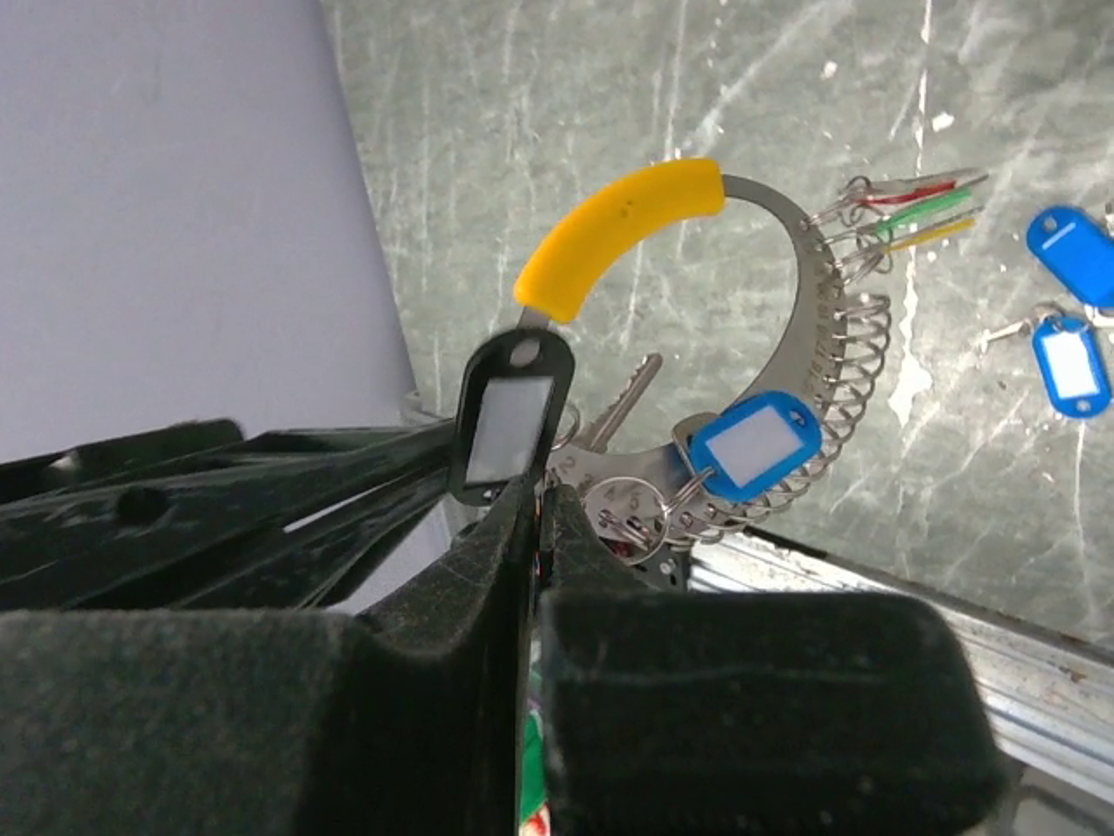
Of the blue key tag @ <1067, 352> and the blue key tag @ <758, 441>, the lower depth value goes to the blue key tag @ <758, 441>.
